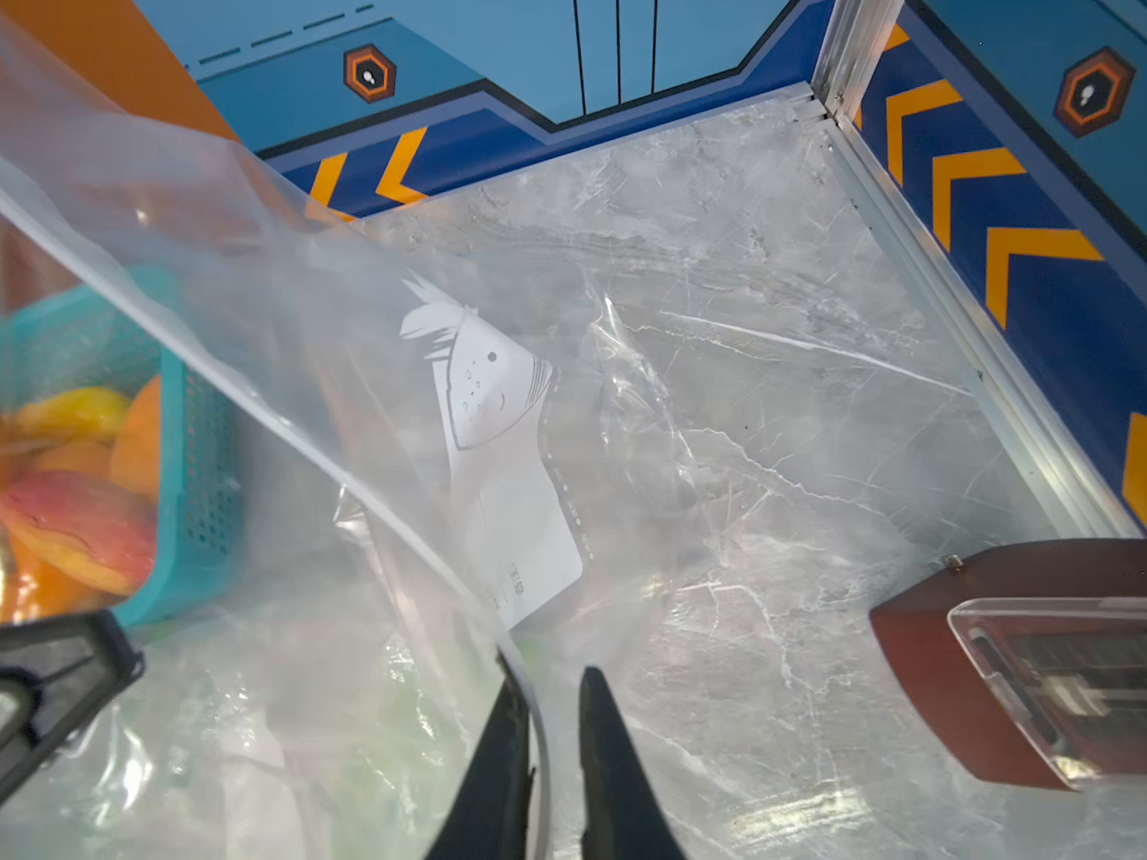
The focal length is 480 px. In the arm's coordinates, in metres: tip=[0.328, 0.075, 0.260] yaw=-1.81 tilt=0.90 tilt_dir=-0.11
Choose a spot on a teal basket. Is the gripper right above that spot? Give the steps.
Teal basket: pixel (203, 478)
Spot straight below the gripper: (615, 667)
Gap right in the picture ≈ -0.272 m
Gap up in the picture ≈ 0.106 m
Picture right, in the arm's axes = (cos(yaw), sin(yaw)) = (cos(-1.81), sin(-1.81)) = (-0.237, -0.972)
Picture up, in the arm's axes = (-sin(yaw), cos(yaw)) = (0.972, -0.237)
Move = gap right × picture right + gap up × picture up = -0.272 × (-0.237, -0.972) + 0.106 × (0.972, -0.237) = (0.167, 0.239) m
Goal = tip + move = (0.328, 0.075) + (0.167, 0.239) = (0.495, 0.314) m
Length of the move = √(0.167² + 0.239²) = 0.292 m
Lined up (within 0.02 m)? 0.292 ≥ 0.02, so no
